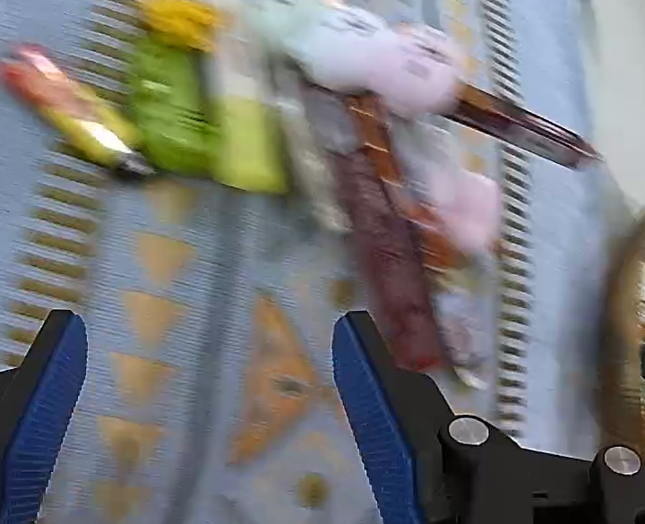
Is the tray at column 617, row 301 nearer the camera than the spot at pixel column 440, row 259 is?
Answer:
no
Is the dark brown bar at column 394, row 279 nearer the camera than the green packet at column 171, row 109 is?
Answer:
no
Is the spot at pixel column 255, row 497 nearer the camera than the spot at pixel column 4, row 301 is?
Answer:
no
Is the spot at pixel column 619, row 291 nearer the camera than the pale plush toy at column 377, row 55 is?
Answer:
no
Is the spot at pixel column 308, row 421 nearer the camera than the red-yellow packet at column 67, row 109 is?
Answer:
no
